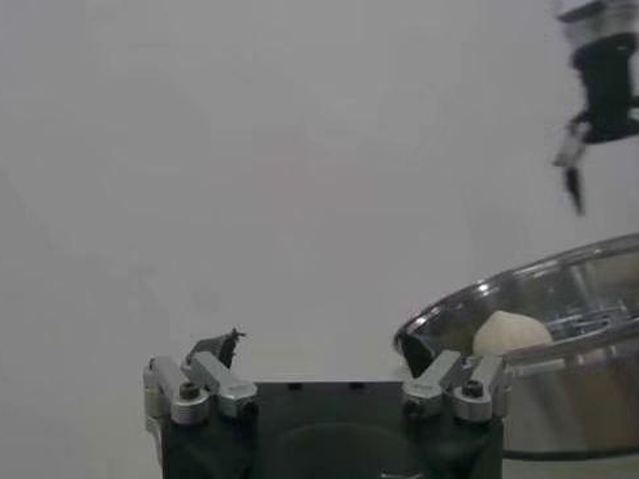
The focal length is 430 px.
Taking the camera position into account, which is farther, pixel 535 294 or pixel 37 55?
pixel 37 55

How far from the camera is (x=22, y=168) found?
0.616 metres

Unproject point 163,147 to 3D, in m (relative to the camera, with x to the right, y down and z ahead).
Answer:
(-0.248, -0.145, 0.669)

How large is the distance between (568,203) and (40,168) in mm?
928

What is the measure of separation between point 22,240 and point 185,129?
0.296m

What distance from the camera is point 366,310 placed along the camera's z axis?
0.736 m

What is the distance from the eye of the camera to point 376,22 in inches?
30.73

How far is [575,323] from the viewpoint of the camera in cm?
48.1

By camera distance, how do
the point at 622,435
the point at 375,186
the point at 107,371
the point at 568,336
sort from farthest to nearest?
1. the point at 375,186
2. the point at 107,371
3. the point at 568,336
4. the point at 622,435

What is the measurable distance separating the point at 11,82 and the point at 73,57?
0.098m

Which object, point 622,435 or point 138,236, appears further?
point 138,236

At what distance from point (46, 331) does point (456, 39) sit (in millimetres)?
864

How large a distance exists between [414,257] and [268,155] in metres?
0.309

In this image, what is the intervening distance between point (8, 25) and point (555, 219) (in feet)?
3.239

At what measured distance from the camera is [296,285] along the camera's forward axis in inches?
27.78

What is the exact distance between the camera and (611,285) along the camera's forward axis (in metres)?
0.473

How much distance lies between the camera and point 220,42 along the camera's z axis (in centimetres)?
70.5

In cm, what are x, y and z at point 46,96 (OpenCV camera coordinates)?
(-41.7, -21.7, 63.1)

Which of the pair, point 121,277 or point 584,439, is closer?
point 584,439

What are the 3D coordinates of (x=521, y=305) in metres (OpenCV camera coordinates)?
(0.233, 0.076, 0.509)

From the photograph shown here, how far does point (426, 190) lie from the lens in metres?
0.788

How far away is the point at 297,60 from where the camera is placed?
738mm

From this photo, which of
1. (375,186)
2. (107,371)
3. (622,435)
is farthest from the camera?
(375,186)
